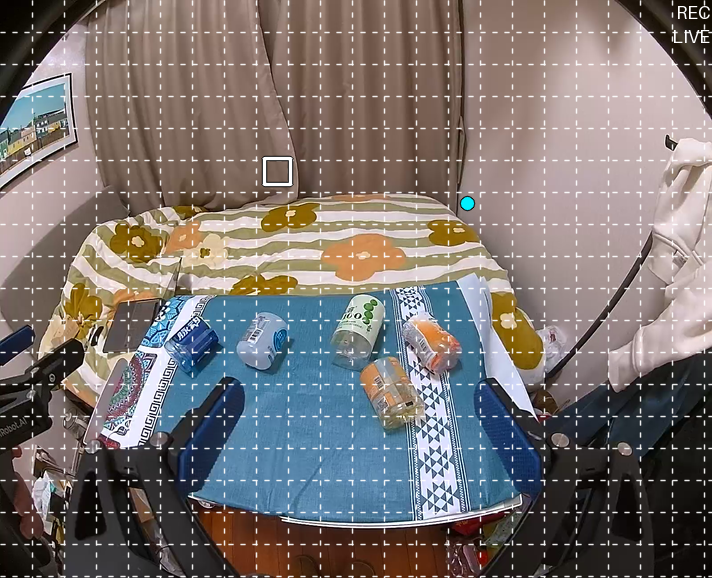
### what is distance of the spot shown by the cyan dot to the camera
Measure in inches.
52.2

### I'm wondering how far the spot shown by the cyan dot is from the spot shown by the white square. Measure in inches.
40.8

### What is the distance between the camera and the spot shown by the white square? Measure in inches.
50.8

